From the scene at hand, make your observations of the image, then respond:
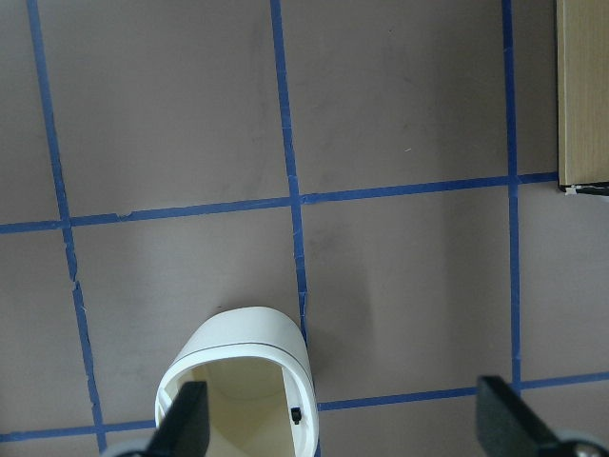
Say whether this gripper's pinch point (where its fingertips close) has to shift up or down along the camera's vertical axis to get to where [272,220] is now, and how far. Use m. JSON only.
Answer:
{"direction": "up", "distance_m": 0.066}

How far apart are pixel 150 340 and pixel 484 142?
41.7 centimetres

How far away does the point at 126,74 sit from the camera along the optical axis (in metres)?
0.44

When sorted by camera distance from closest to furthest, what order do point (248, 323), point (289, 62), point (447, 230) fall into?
1. point (248, 323)
2. point (289, 62)
3. point (447, 230)

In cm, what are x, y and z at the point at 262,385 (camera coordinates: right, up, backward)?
(-5.3, -17.7, -48.8)

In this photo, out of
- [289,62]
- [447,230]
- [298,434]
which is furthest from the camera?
[447,230]

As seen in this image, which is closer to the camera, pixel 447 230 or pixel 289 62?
pixel 289 62

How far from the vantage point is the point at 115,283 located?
0.47m

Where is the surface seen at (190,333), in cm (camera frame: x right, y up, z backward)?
(-13.1, -11.8, -48.1)

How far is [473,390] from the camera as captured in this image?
50.3cm

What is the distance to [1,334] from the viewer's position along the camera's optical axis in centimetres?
47.4

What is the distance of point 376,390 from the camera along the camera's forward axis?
49.9 centimetres

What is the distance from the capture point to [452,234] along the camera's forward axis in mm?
476

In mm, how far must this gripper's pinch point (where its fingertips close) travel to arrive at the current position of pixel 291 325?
287

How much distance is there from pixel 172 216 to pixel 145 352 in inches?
6.11

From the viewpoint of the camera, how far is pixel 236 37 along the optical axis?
1.434 ft

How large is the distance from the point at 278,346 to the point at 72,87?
0.33m

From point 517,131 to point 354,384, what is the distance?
0.33 metres

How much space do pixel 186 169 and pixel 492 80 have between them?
329 millimetres

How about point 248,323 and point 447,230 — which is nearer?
point 248,323

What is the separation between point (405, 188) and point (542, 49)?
0.652 ft

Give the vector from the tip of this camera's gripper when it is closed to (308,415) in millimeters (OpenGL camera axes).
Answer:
(-12, -91, -191)

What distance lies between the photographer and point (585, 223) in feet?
1.57

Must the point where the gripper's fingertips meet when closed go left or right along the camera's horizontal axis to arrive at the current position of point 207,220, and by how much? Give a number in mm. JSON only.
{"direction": "left", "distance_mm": 119}

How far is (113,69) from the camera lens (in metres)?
0.44

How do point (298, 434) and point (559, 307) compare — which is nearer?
point (298, 434)

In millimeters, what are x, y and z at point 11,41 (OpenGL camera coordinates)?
(-293, 181, -429)
